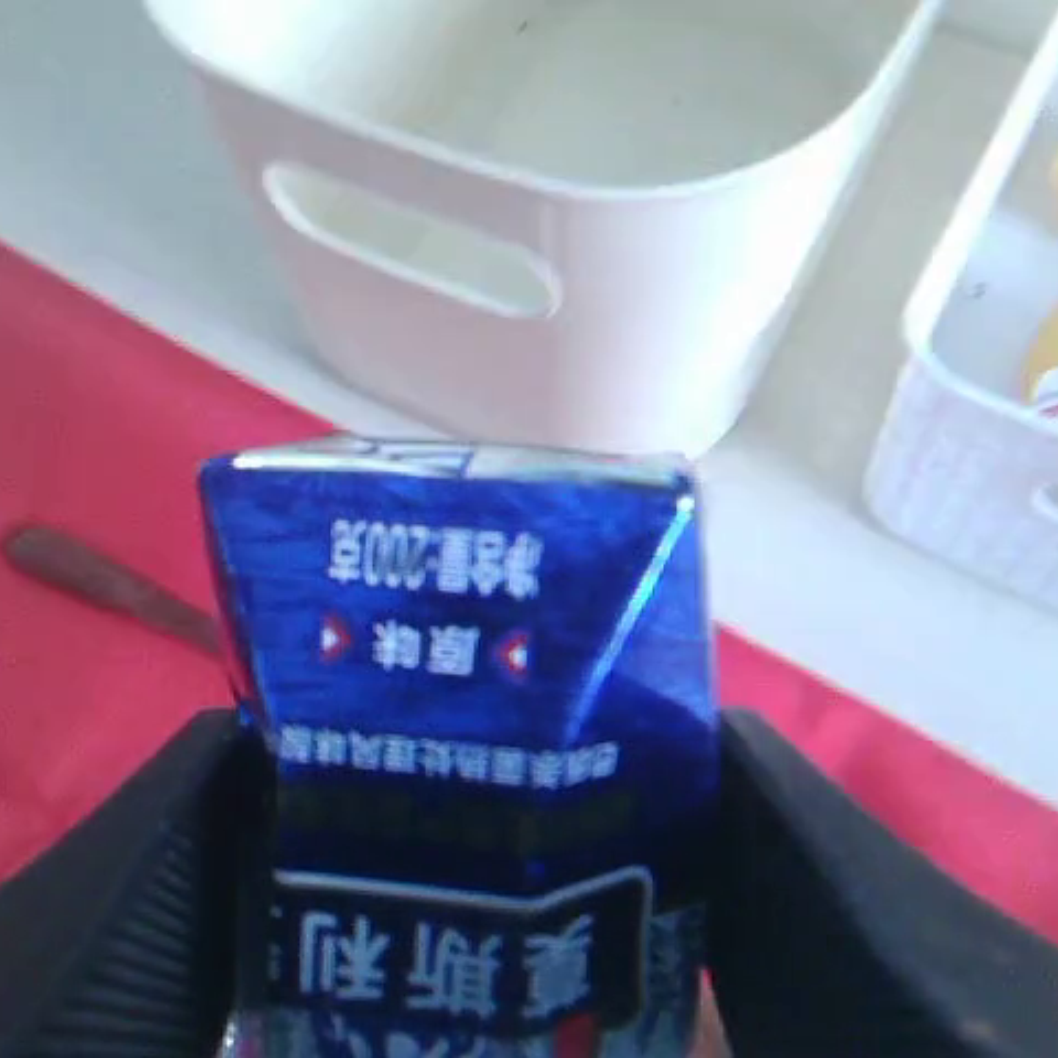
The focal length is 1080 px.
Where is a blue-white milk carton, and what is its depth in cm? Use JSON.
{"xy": [463, 730], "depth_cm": 9.2}
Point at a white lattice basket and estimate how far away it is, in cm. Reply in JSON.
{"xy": [1026, 417], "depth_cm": 24.2}
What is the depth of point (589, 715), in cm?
9.2
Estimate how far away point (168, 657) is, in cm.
32.6
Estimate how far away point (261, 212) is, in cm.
28.5
